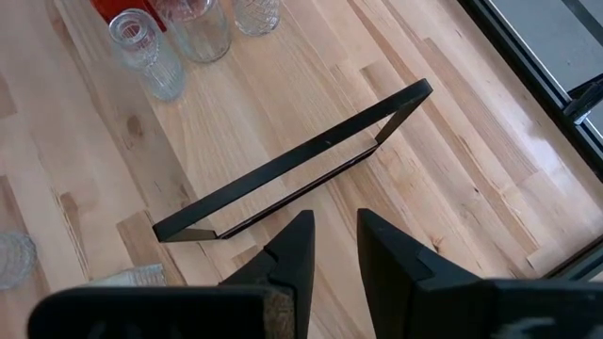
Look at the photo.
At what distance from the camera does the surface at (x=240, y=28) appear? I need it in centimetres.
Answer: It's about 36.2 centimetres away.
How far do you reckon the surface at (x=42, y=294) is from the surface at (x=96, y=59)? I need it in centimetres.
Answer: roughly 29.1 centimetres
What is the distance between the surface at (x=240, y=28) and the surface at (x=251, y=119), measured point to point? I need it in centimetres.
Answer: It comes to 11.4 centimetres.
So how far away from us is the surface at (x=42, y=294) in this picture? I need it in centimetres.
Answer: About 33.6 centimetres from the camera.
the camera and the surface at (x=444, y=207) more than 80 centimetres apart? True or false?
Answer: False.
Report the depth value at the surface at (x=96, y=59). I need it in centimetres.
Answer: Roughly 40.1 centimetres from the viewpoint.
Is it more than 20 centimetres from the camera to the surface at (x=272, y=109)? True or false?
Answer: True.
